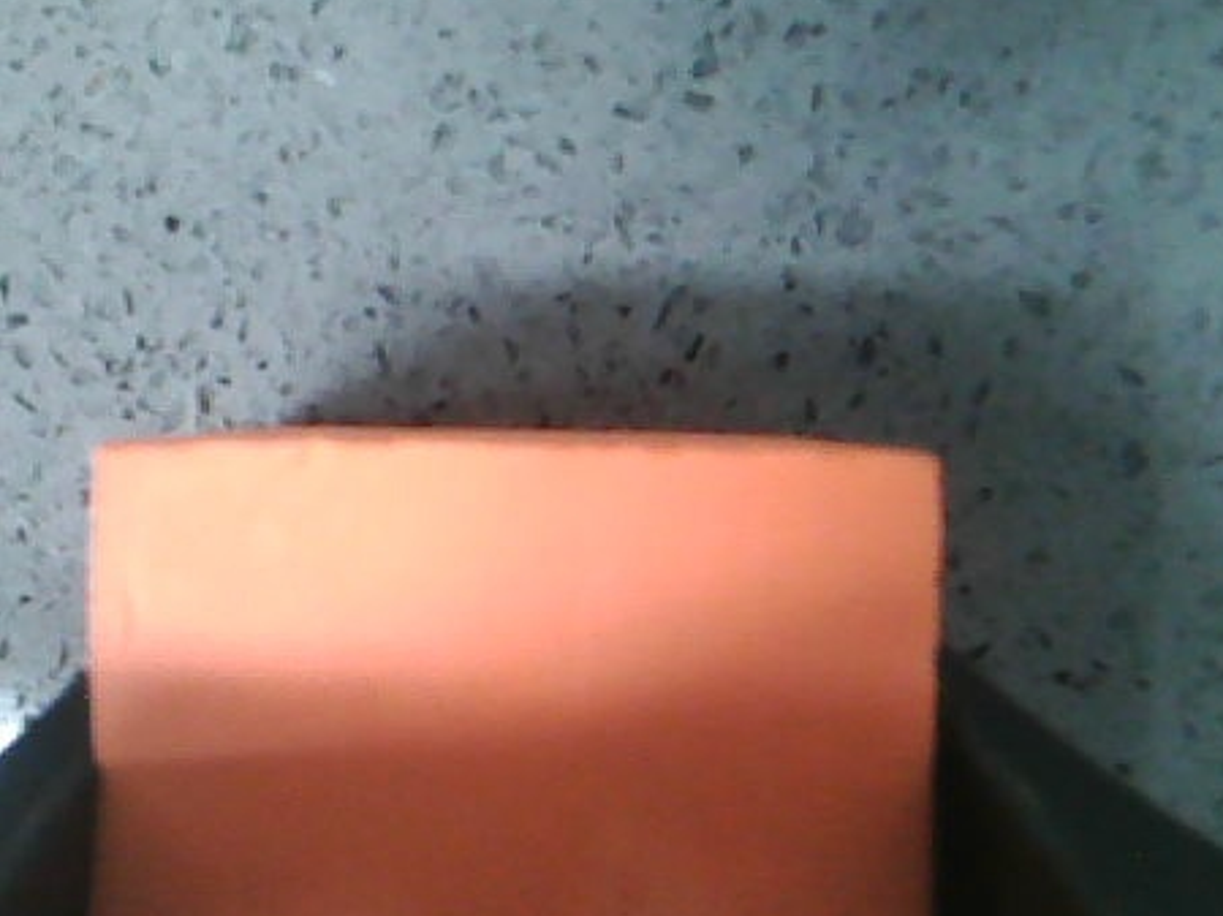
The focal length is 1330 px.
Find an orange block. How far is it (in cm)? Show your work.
Position in the image: (498, 727)
Opposite edges: (96, 727), (930, 727)
Apparent span = 930 - 96 = 834 px
Real span: about 5.5 cm
Depth = focal length * real span / apparent span = 1330 * 5.5 / 834 = 8.8 cm
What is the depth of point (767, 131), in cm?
15.6
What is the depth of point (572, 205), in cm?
15.5
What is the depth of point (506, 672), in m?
0.088
